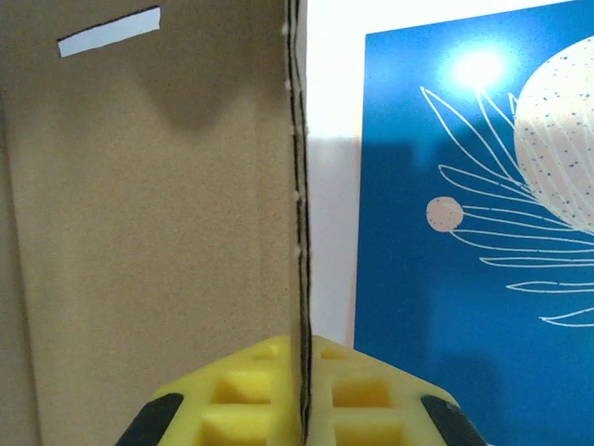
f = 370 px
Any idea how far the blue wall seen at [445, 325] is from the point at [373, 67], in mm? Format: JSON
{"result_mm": 280}

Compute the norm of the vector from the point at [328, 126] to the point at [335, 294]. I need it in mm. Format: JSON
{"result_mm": 191}

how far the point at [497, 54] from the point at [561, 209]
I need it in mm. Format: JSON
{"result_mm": 155}

